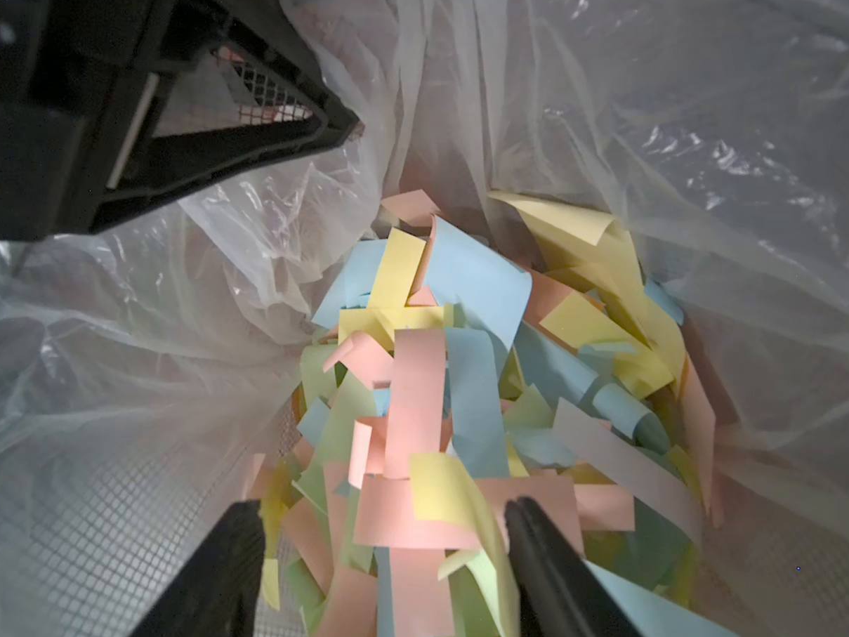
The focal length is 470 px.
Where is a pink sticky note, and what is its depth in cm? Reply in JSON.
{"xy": [414, 438], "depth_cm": 16.6}
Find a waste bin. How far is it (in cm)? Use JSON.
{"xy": [718, 84], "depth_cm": 10.1}
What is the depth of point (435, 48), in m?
0.129
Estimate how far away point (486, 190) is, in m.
0.184
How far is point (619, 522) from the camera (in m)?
0.179
